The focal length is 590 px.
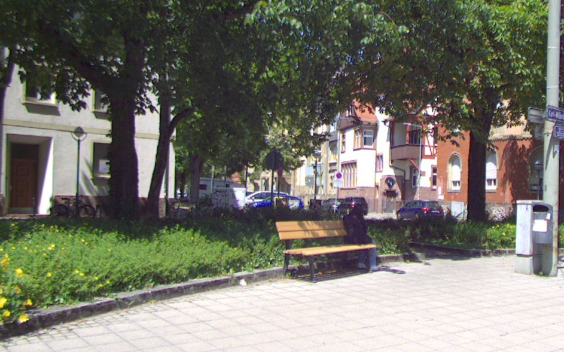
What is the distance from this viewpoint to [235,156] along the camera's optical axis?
66228 mm

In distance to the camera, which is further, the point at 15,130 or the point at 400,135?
the point at 400,135

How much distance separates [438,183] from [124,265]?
130 feet

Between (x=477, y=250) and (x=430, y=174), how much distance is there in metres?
42.4

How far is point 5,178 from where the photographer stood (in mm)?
26118

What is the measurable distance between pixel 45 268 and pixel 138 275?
3.78 ft

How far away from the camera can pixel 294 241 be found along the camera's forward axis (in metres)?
9.71

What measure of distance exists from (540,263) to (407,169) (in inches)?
1873

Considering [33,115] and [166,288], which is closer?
[166,288]

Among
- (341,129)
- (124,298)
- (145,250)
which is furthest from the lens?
(341,129)

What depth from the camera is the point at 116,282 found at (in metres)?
6.83

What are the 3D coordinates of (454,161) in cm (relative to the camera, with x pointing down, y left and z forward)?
(-104, -1257, 4256)

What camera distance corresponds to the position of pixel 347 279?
8.82 metres

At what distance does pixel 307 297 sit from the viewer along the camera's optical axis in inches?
287

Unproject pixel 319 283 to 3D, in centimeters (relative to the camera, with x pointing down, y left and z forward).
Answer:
(147, -54, 832)

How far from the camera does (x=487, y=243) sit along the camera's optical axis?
542 inches

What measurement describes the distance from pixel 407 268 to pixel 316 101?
5485 mm

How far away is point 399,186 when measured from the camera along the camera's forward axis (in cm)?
5756

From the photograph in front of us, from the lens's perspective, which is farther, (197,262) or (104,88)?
(104,88)

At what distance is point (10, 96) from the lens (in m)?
26.1

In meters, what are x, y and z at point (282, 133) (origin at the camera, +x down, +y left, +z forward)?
(-3.38, -0.07, 50.13)

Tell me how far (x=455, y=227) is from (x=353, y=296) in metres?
8.64

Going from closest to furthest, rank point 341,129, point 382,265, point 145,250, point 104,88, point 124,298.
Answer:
1. point 124,298
2. point 145,250
3. point 382,265
4. point 104,88
5. point 341,129
